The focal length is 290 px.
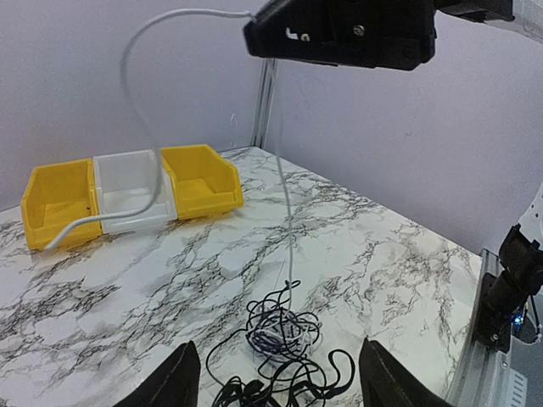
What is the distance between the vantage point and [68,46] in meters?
0.381

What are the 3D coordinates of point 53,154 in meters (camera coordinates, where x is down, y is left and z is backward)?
(-0.111, 0.456, -0.454)

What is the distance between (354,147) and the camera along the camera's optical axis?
0.711 m

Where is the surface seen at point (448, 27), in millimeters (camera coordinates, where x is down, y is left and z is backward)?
(-395, -373, -459)

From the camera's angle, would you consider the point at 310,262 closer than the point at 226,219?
Yes

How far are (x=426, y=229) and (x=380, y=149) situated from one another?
224 millimetres

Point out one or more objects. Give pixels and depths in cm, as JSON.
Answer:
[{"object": "bins", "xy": [130, 176], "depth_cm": 51.0}]

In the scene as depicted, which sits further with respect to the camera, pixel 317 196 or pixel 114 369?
pixel 317 196

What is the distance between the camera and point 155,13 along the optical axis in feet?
1.572

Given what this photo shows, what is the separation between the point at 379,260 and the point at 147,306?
0.362 metres

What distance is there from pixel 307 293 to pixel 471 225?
0.456 meters

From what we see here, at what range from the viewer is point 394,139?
634 mm

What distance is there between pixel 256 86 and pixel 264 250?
57.4 centimetres

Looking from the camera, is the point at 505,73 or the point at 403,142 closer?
the point at 505,73

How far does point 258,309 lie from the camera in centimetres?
33.0

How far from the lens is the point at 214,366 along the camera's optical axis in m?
0.256

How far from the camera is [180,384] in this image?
0.074 metres

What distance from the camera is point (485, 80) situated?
44.9 centimetres
